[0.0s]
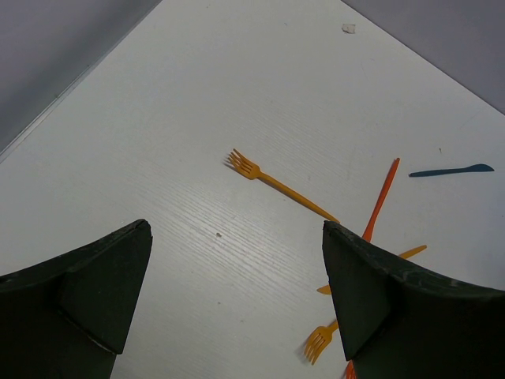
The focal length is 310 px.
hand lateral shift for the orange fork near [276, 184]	Right 4 cm
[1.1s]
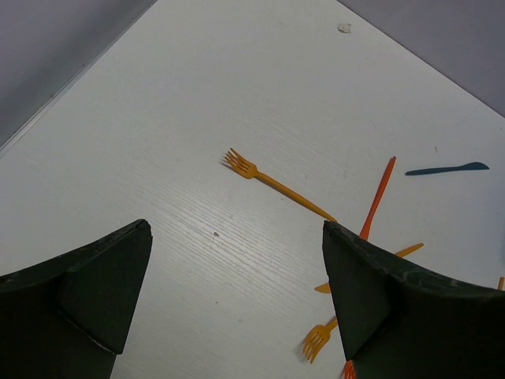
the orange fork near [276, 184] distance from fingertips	28 cm
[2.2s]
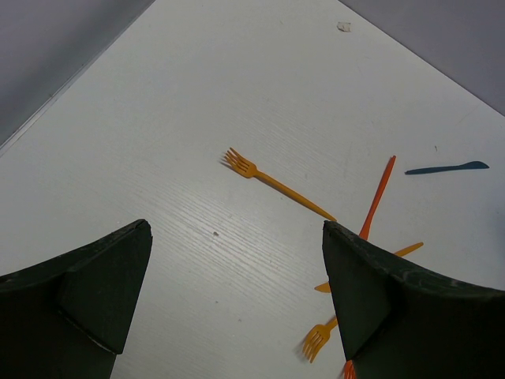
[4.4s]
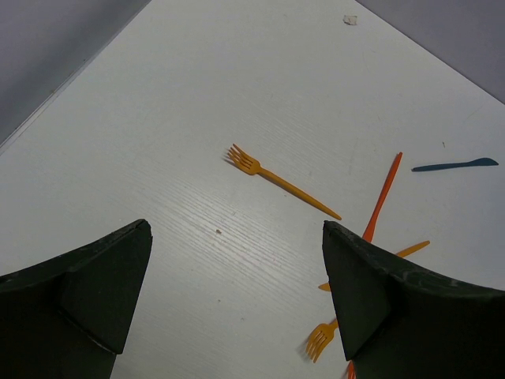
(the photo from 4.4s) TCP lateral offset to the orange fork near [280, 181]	Right 5 cm
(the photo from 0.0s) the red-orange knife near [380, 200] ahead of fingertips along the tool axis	20 cm
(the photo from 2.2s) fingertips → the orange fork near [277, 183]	27 cm
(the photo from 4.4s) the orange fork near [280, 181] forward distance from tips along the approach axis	19 cm
